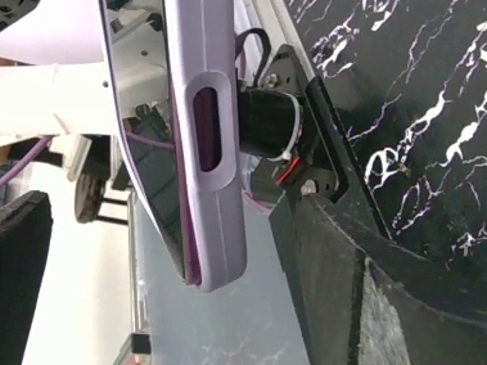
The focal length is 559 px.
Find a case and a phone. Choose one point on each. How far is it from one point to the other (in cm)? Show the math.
Case: at (201, 16), depth ~ 9.4 cm
Phone: at (153, 176), depth ~ 14.7 cm
Offset across the image ~ 3.3 cm
Depth offset = 14.7 - 9.4 = 5.3 cm
Total distance = sqrt(offset across the image**2 + depth offset**2) = sqrt(3.3**2 + 5.3**2) = 6.2 cm
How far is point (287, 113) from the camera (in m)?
0.50
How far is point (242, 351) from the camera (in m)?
0.55
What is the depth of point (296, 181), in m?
0.51
